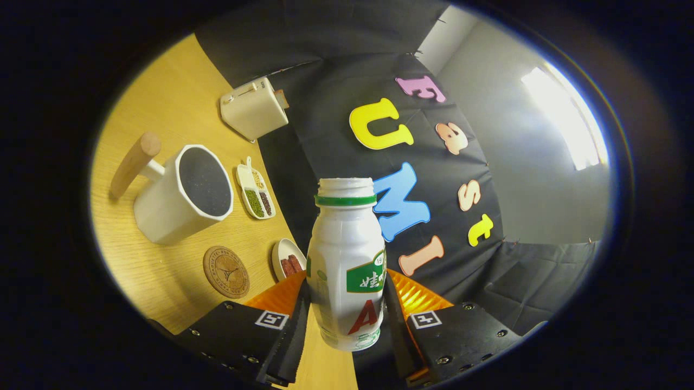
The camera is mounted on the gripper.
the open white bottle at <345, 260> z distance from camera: 10 cm
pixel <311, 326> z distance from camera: 32 cm
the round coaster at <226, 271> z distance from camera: 19 cm
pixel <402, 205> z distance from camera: 78 cm
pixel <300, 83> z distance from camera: 71 cm
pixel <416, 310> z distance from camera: 8 cm
